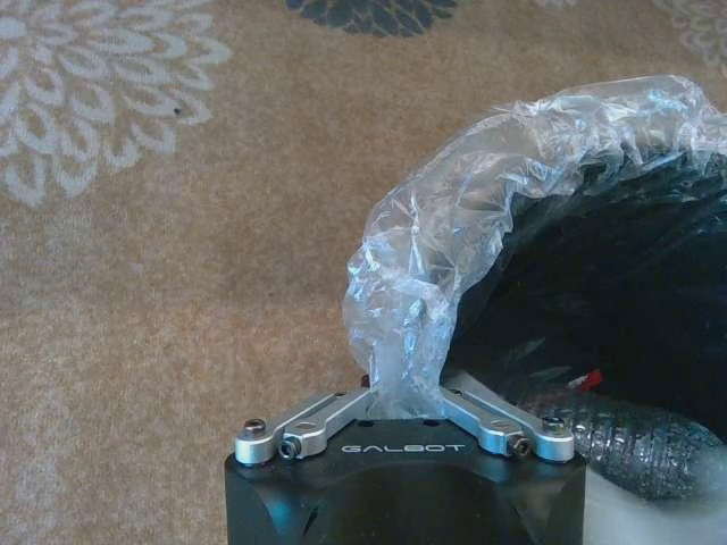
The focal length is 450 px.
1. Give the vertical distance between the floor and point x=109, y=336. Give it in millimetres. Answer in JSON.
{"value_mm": 0}
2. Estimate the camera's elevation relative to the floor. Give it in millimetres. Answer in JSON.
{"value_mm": 443}
